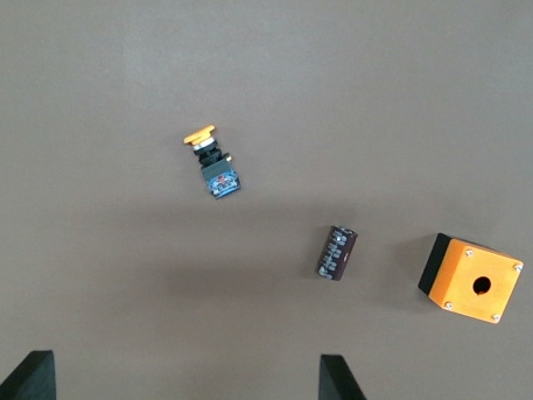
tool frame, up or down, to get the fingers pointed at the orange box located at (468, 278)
You'd move down.
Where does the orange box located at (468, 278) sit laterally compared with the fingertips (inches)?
From here, 11.5 in to the right.
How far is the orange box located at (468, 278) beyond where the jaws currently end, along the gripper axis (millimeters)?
I'd say 330 mm.
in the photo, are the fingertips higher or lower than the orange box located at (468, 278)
The fingertips are lower in the photo.
